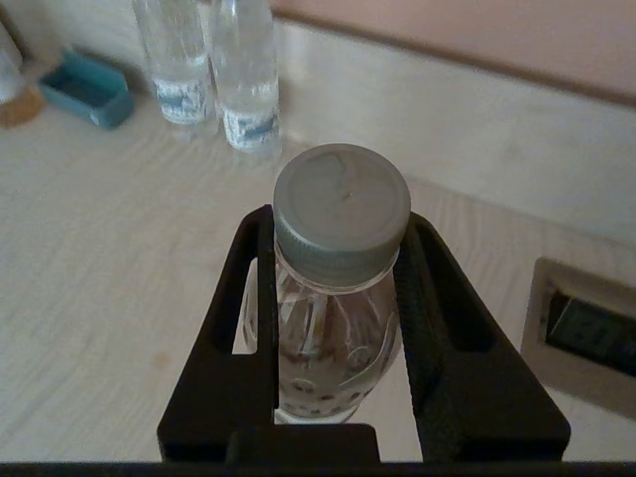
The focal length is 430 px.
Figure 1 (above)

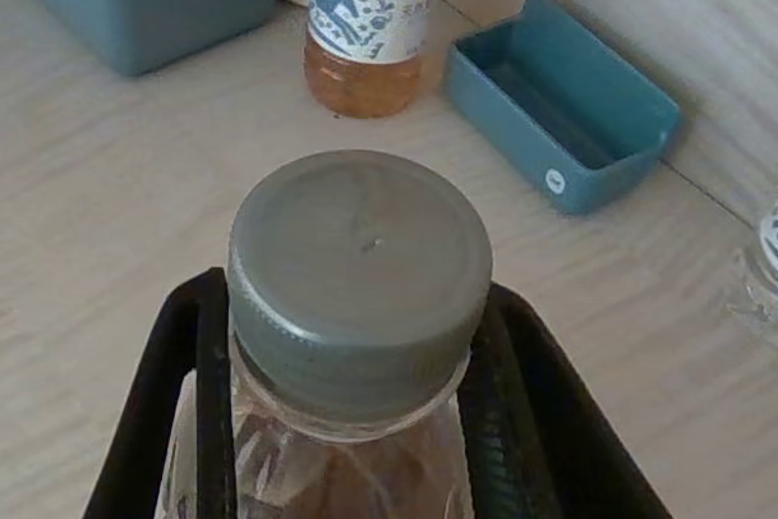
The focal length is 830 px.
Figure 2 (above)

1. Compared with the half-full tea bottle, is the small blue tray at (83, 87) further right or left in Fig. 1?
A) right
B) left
B
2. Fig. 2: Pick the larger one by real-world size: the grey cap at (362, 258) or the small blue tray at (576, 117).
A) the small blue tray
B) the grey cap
A
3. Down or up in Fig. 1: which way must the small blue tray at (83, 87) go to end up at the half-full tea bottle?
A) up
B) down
B
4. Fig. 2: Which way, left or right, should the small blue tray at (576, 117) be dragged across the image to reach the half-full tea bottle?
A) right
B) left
B
